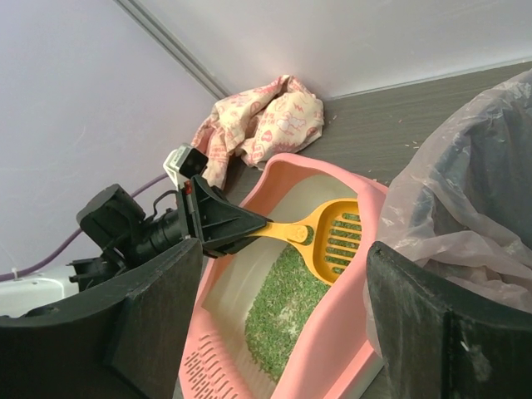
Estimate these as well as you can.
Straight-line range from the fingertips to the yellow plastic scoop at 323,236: 0.271 m.
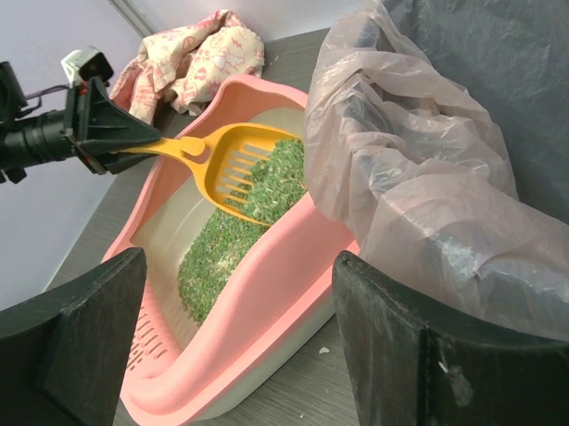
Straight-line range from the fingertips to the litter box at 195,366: 0.226 m.
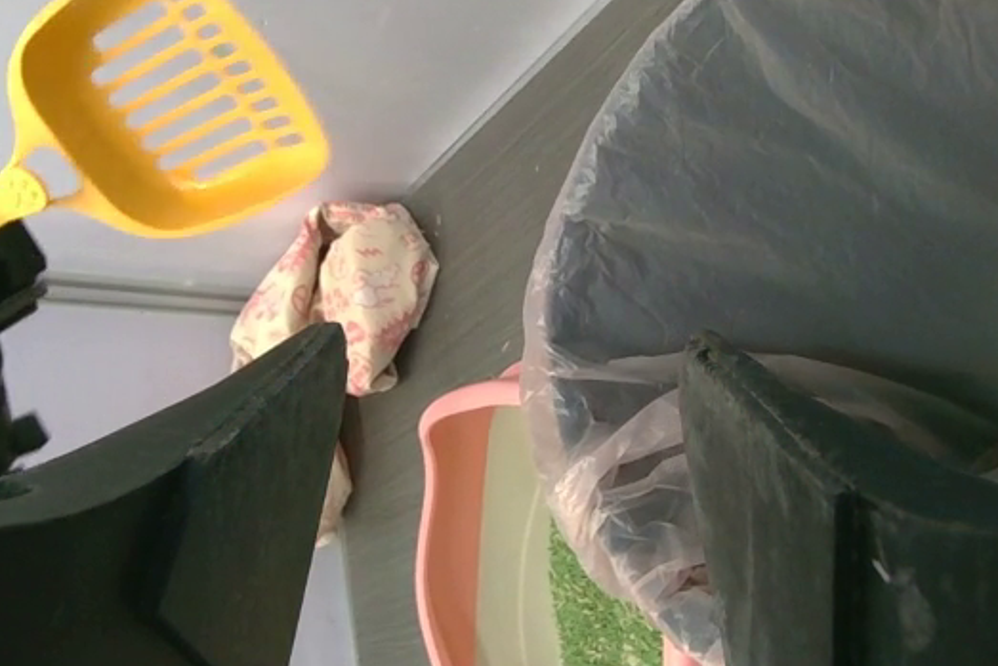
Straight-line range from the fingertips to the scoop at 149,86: 0.242 m.
